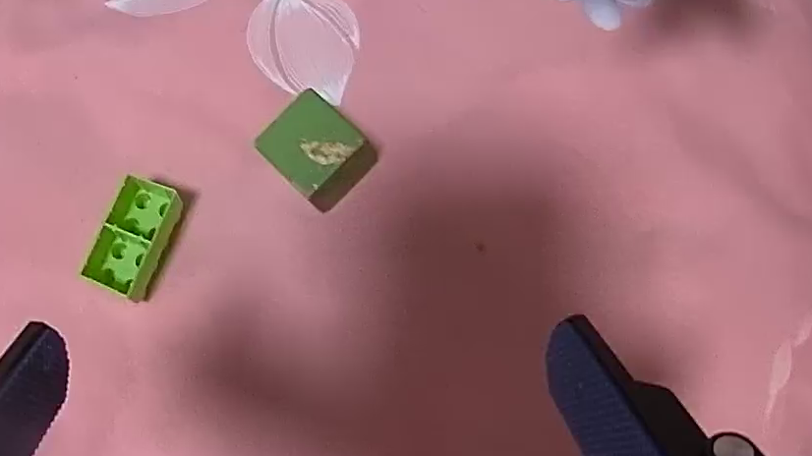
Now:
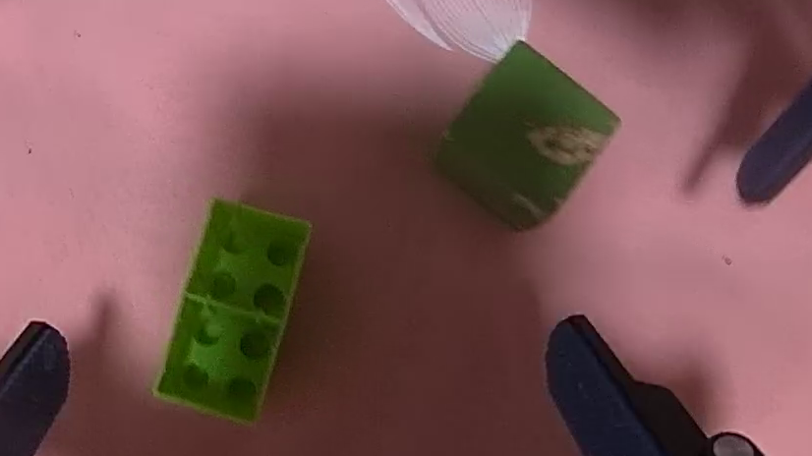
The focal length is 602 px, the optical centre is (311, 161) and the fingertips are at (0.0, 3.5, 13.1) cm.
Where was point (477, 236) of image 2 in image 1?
[293, 213]
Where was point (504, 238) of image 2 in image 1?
[313, 216]
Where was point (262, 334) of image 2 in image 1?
[146, 254]
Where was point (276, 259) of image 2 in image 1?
[160, 212]
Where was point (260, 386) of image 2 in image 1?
[138, 281]
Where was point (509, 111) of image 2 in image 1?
[292, 131]
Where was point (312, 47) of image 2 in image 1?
[206, 91]
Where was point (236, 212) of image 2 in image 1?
[143, 185]
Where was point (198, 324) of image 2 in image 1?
[113, 245]
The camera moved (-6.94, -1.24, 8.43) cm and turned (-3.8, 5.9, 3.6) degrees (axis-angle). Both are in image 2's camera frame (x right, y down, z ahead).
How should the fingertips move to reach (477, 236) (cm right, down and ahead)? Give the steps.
Match in image 1: (293, 213)
Lens distortion: small
Without the rotation = (293, 213) rotated by (3.8, -5.9, -3.6) degrees = (233, 176)
Disparity in x = 233 - 477 = -244 px
Pixels from centre = 233 - 311 = -78 px
Depth = (focal length × move right - pixels from centre × move ahead) / disparity = (602 × (-6.94) - (-78) × 8.43) / (-244) = (-4177.88 - (-657.54)) / (-244) = -3520.34 / (-244) = 14.4 cm
Right of the camera ≈ 4.1 cm
Down from the camera ≈ 1.9 cm
Offset = (right, down, depth) - fingertips = (4.1, 1.9, 14.4) - (0.0, 3.5, 13.1) = (4.1, -1.6, 1.3) cm
Between the fingers? no
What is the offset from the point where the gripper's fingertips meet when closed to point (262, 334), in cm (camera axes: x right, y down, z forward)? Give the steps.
Match in image 1: (146, 254)
Lens distortion: small
Without the rotation = (146, 254) rotated by (3.8, -5.9, -3.6) degrees = (84, 228)
Disparity in x = 84 - 262 = -178 px
Pixels from centre = 84 - 311 = -227 px
Depth = (focal length × move right - pixels from centre × move ahead) / disparity = (602 × (-6.94) - (-227) × 8.43) / (-178) = (-4177.88 - (-1913.61)) / (-178) = -2264.27 / (-178) = 12.7 cm
Right of the camera = (x - centre x) × depth / focal length = (262 - 311) × 12.7 / 602 = -1.0 cm
Down from the camera = (y - centre y) × depth / focal length = (334 - 161) × 12.7 / 602 = 3.6 cm
Offset = (right, down, depth) - fingertips = (-1.0, 3.6, 12.7) - (0.0, 3.5, 13.1) = (-1.0, 0.1, -0.4) cm
Between the fingers? yes
